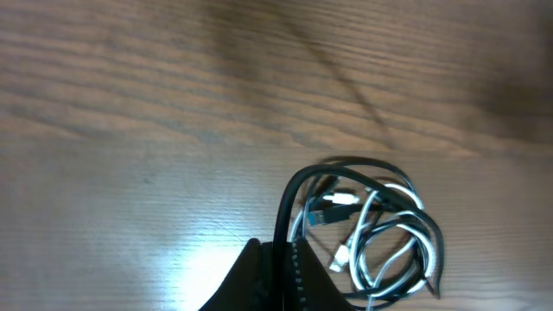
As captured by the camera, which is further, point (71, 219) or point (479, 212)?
point (479, 212)

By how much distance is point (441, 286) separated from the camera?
307 mm

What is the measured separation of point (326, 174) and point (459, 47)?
0.181 m

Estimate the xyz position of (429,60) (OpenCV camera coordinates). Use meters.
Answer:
(0.144, -0.092, 0.266)

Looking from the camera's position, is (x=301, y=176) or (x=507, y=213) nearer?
(x=301, y=176)

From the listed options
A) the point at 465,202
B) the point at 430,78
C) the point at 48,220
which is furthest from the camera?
the point at 465,202

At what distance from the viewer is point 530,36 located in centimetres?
28.8

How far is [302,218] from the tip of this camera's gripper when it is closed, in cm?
16.4

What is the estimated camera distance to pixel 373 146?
0.872 feet

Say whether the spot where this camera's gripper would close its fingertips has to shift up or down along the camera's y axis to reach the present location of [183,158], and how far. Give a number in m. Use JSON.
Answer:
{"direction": "up", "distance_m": 0.031}

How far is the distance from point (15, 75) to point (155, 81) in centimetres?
9.4

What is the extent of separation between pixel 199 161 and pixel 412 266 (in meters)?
0.242

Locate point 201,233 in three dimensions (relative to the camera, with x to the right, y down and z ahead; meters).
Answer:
(-0.066, 0.067, 0.242)

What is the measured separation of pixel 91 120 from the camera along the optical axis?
212 mm

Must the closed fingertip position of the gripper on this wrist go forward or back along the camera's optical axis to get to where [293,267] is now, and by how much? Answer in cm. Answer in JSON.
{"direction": "back", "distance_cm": 1.9}

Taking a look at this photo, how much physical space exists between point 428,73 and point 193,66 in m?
0.217

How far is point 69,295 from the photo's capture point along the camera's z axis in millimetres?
226

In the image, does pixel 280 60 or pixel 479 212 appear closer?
pixel 280 60

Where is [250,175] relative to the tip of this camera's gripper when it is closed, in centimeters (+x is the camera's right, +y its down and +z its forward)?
(-2.4, -1.6, 14.9)

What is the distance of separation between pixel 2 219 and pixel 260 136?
204 millimetres

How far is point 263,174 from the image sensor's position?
0.246 metres

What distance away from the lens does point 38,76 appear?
201 millimetres

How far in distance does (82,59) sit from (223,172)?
134mm

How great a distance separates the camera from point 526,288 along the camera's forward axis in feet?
1.100

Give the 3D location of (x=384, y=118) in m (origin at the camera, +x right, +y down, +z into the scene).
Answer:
(0.100, -0.035, 0.264)

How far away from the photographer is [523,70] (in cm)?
29.1

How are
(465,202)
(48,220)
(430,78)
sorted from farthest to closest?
(465,202) > (430,78) > (48,220)
